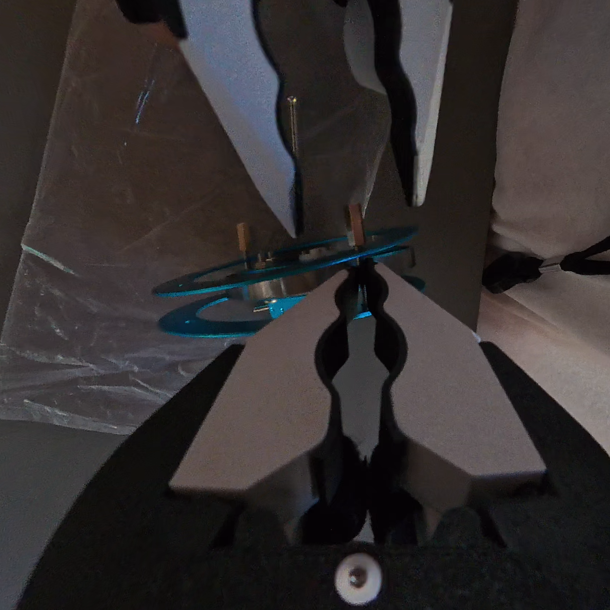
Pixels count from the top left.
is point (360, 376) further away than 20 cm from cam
Yes

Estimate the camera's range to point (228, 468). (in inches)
2.8 in from the camera.

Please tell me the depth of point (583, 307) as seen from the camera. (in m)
Point (583, 307) sits about 0.207 m away.

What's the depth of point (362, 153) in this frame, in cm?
I'd estimate 23.8 cm.

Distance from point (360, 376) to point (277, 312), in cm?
Close to 12.8 cm.

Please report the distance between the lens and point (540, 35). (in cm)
Maybe 20.2 cm.

